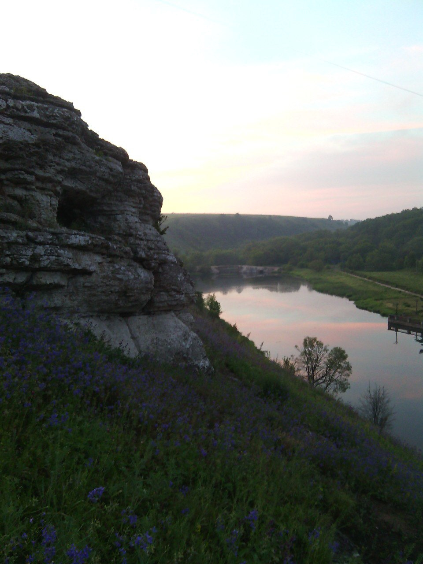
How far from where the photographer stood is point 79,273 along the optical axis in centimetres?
529

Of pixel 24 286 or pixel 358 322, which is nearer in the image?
pixel 24 286

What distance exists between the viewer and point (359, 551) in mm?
3426

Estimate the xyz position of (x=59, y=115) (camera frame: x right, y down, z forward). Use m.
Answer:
(-2.19, -2.40, 5.52)

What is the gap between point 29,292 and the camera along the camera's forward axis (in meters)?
4.74

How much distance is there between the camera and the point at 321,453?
4.91 metres

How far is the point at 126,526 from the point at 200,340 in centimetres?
487

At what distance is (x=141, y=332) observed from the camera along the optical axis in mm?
6441

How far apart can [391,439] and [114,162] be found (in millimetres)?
7976

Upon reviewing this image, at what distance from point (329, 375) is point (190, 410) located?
1656cm

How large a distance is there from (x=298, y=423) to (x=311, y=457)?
1505 mm

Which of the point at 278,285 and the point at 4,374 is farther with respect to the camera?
the point at 278,285

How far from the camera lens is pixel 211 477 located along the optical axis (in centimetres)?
331

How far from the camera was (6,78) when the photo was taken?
5.46 meters

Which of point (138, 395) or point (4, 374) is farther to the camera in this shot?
point (138, 395)

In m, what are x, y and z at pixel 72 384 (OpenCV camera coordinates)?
(-1.28, 0.95, 3.53)

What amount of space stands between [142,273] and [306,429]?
365 cm

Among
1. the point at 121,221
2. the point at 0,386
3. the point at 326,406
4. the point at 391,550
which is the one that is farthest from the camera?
the point at 326,406

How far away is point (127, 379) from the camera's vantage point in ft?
14.3

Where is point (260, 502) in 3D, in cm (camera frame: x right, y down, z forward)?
(40, 178, 309)

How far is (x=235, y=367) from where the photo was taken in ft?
26.8

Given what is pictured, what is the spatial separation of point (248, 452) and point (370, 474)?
1.91 metres

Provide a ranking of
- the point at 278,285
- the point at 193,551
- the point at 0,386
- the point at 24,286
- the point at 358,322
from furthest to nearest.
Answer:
the point at 278,285 > the point at 358,322 > the point at 24,286 > the point at 0,386 > the point at 193,551
